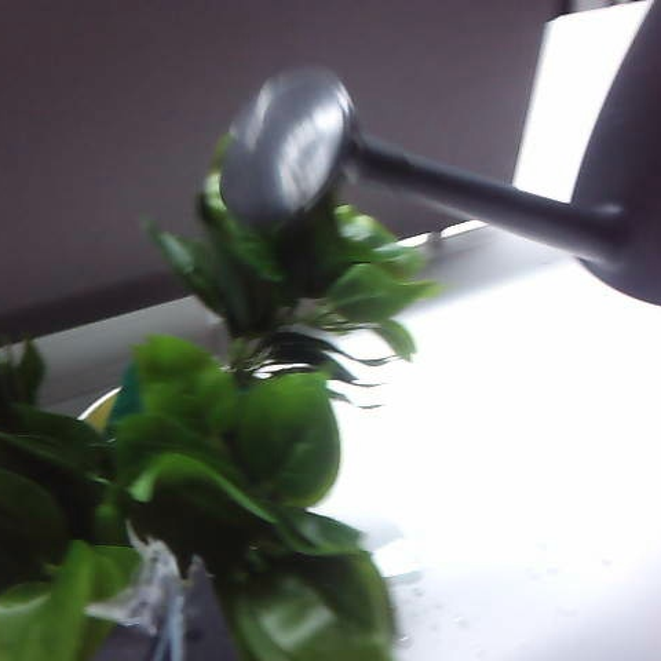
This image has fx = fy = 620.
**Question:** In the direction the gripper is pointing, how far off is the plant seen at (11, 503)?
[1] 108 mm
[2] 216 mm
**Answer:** 1

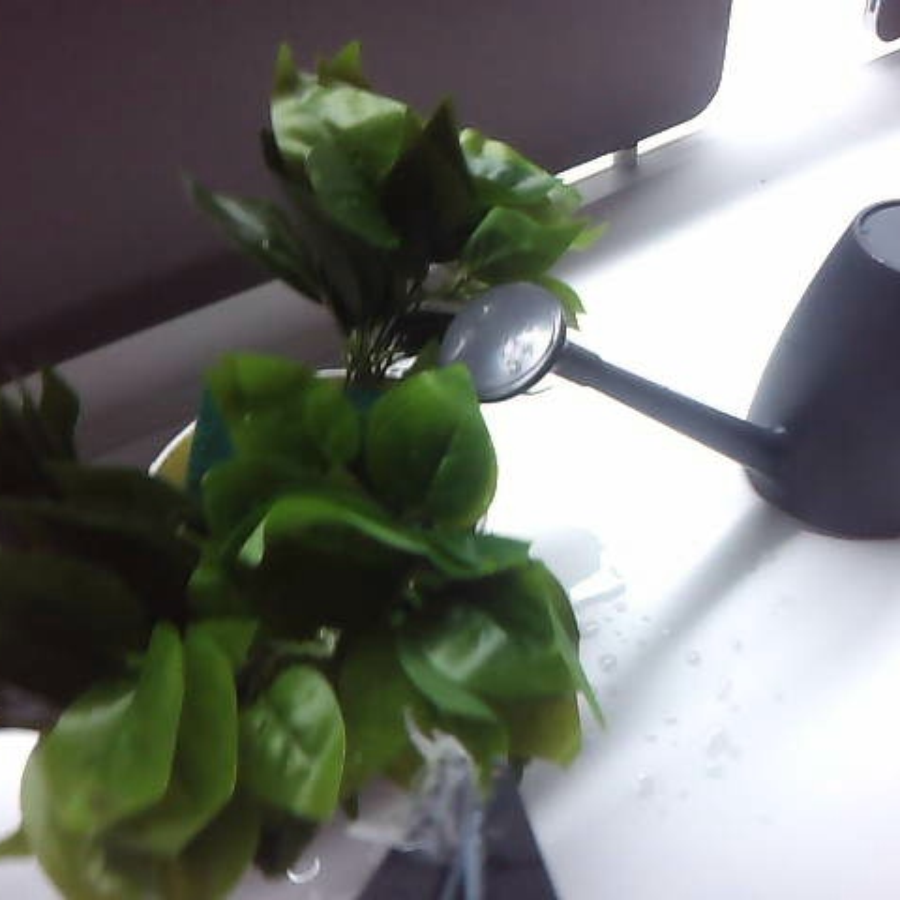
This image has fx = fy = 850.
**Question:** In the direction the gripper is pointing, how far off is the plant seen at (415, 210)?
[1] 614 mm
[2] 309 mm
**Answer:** 2

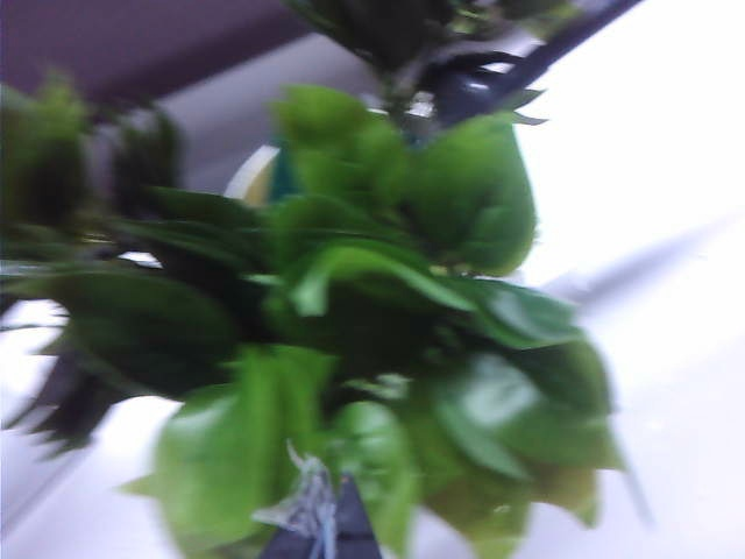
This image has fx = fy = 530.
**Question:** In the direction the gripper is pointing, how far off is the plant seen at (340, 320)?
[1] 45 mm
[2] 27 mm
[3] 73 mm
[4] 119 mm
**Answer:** 3

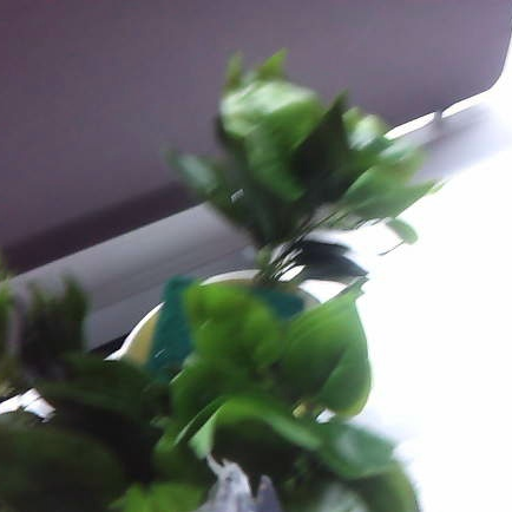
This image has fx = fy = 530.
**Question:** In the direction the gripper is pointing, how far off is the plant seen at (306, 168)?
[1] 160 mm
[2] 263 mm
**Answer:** 2

